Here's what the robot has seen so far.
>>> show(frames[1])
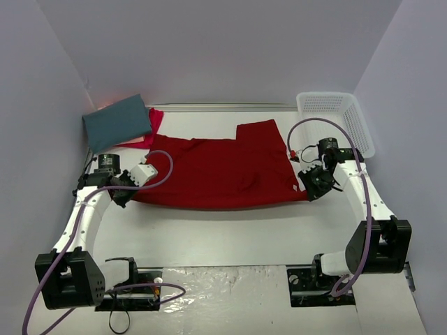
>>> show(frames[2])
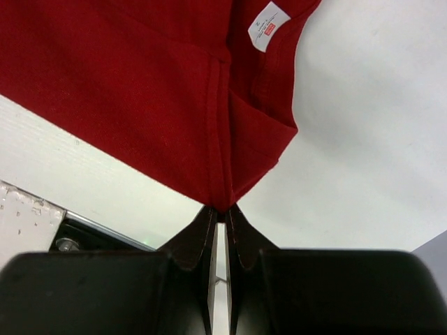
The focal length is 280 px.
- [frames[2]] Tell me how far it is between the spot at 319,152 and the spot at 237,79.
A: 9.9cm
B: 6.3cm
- A: 9.9cm
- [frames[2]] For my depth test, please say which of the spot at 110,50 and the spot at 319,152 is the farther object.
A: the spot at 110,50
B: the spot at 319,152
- B: the spot at 319,152
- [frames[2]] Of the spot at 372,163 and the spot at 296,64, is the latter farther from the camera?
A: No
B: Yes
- A: No
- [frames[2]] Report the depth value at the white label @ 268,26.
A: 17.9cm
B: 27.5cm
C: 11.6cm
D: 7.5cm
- A: 17.9cm
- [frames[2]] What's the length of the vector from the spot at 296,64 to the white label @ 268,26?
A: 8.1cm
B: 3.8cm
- B: 3.8cm
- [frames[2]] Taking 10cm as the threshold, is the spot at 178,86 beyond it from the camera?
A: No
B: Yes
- B: Yes
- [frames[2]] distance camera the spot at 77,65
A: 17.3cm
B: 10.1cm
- A: 17.3cm
